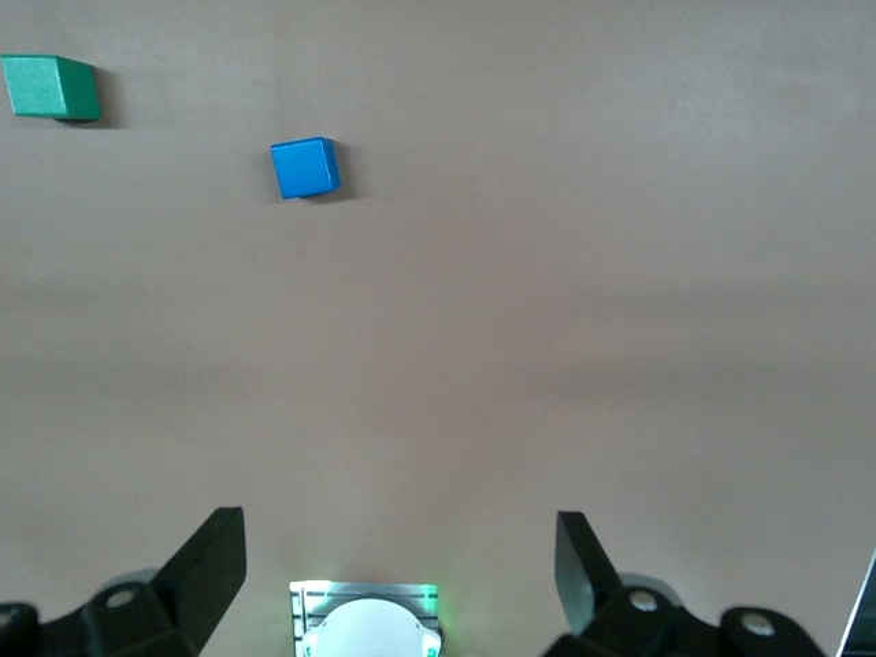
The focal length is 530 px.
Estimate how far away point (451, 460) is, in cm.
64.4
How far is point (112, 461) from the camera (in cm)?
64.0
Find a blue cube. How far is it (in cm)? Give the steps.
Location: (303, 166)
Edge pixels: (301, 140), (311, 196)
Span in pixels = √((311 − 301)² + (196 − 140)²) = 57 px
Real span ≈ 5.0 cm
Depth = focal length × real span ÷ span in pixels = 530 × 5.0 ÷ 57 = 46.5 cm
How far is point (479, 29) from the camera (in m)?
0.501
